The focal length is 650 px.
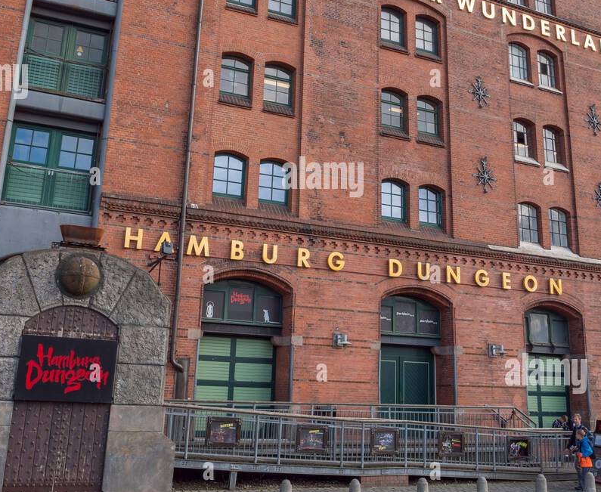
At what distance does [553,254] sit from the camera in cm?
2207

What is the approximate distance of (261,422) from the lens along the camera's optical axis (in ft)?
47.1

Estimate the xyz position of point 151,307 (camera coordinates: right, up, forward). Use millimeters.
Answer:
(-2375, -981, 10605)

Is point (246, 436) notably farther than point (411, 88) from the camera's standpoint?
No

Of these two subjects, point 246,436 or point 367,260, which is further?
point 367,260

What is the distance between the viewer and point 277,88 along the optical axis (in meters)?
19.8

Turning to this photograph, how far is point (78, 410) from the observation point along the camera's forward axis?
397 inches

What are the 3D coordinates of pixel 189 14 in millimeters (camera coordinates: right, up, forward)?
(-3203, 6678, 18662)

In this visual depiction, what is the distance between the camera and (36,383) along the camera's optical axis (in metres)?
9.89

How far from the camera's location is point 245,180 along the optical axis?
18618mm

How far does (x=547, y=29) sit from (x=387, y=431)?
17379mm

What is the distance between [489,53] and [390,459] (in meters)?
15.0

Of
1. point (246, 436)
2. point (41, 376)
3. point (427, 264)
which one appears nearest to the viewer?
point (41, 376)

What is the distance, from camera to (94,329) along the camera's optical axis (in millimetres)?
10296

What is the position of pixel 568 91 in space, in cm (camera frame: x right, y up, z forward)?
(1026, 594, 2447)

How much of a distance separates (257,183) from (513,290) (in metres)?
9.12

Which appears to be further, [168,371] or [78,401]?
[168,371]

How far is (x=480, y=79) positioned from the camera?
22.6 m

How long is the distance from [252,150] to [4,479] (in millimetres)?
11289

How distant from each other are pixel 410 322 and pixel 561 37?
526 inches

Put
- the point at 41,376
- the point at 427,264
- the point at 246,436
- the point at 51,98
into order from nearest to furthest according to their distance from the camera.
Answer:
the point at 41,376 < the point at 246,436 < the point at 51,98 < the point at 427,264

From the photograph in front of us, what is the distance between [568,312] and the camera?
72.8 ft

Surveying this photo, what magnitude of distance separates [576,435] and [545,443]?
5.51ft
